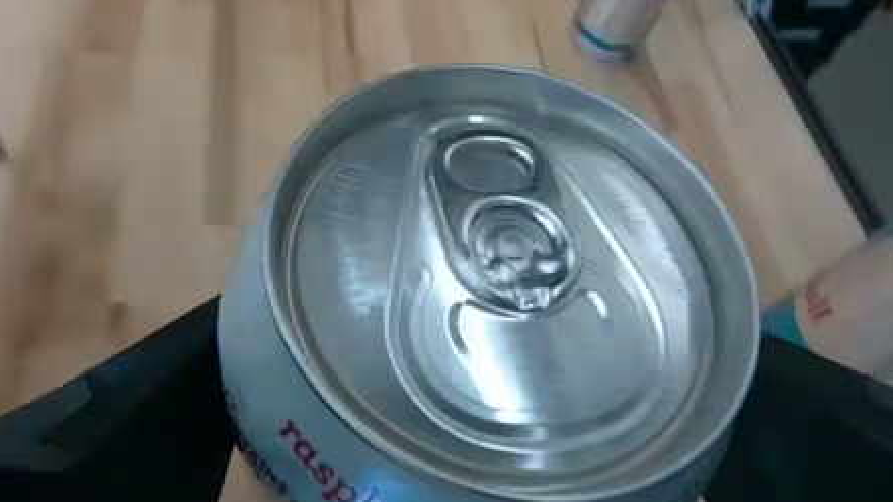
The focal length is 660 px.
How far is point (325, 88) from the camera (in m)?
0.422
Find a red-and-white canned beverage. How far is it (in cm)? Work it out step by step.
Pixel: (493, 322)
Edges: (221, 314), (756, 314)
Span in pixels = 756 - 221 = 535 px
Physical span ~ 6.7 cm
Distance from the camera = focal length * physical span / span in pixels = 660 * 6.7 / 535 = 8.3 cm
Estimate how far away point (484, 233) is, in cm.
8.1
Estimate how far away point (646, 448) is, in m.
0.070
